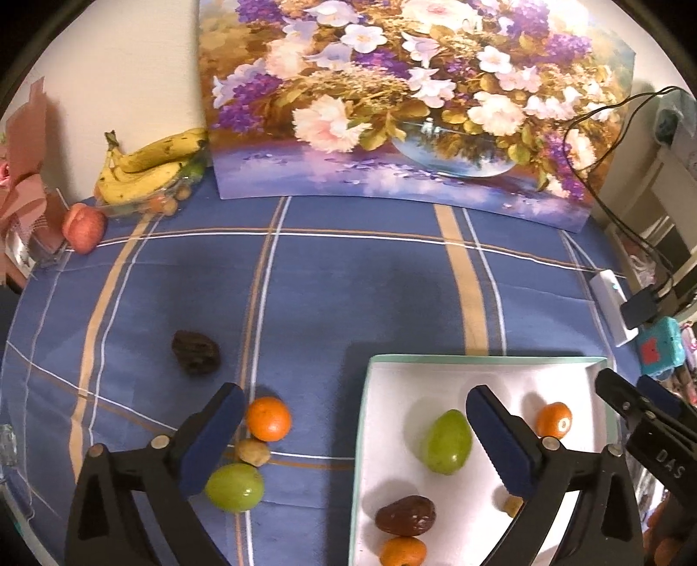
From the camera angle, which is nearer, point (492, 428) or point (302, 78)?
point (492, 428)

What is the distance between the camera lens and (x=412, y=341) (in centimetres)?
23.5

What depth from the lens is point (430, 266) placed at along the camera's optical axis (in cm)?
27.4

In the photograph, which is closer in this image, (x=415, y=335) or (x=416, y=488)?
(x=416, y=488)

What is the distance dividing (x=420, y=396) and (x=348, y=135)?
285mm

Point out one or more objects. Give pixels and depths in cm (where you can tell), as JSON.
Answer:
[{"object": "red apple", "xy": [85, 229]}, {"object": "blue checked worktop", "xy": [349, 283], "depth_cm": 26.0}, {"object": "loose green fruit", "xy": [235, 486], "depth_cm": 14.4}, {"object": "dark dried fruit", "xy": [196, 352], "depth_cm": 19.6}, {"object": "tan nut-like fruit", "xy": [253, 452], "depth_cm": 16.9}, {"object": "flower painting", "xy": [413, 96], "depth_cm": 22.2}]

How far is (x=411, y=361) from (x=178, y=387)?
0.212 m

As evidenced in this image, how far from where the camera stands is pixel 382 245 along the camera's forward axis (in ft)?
0.939

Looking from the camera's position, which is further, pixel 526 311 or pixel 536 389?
pixel 526 311

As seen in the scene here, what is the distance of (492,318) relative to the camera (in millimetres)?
247

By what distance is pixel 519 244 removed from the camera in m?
0.309

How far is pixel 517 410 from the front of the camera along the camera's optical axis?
208mm

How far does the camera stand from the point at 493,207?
0.326 meters

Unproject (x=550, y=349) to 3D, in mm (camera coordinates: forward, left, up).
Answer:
(236, -221, -49)

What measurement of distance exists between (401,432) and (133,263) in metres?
0.371

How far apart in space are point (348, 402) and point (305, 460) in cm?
6.1

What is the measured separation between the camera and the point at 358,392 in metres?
0.215

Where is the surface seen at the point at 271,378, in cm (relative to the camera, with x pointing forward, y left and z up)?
(21.6, 6.9, -6.2)
